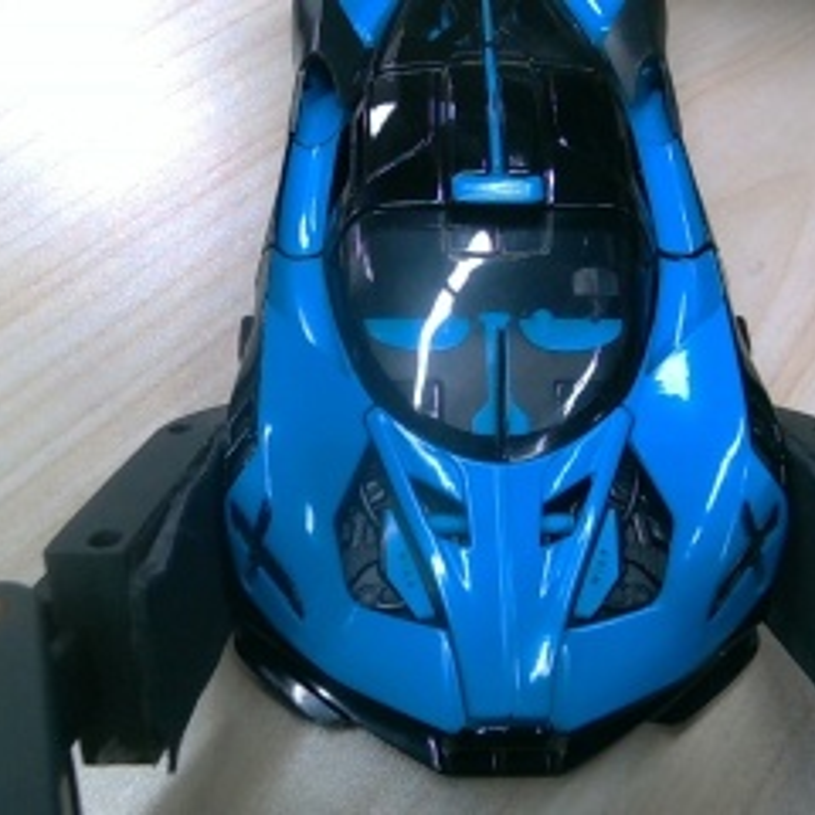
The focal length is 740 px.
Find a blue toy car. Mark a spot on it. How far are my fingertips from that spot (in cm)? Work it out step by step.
Where the fingertips would meet: pixel (484, 456), depth ~ 11.4 cm
Blue toy car: pixel (507, 500), depth ~ 7.7 cm
Ahead = object depth - fingertip depth = 7.7 - 11.4 = -3.7 cm
Right of the fingertips ~ -0.1 cm
Down from the fingertips ~ 0.2 cm
Straight-line distance = sqrt(ahead**2 + right**2 + down**2) = sqrt((-3.7)**2 + (-0.1)**2 + 0.2**2) = 3.7 cm
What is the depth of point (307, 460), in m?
0.078
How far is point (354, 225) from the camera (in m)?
0.088
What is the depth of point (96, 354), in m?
0.123
